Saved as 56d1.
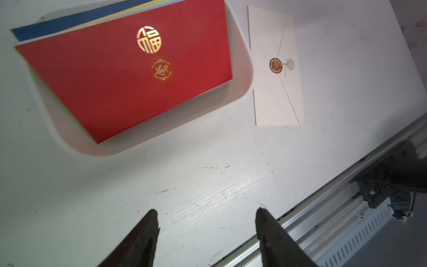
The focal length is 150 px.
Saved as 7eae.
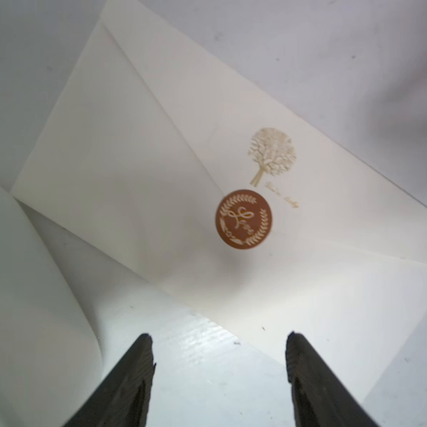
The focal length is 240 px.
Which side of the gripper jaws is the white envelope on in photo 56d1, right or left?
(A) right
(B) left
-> (A) right
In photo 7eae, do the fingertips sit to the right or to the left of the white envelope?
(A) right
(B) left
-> (A) right
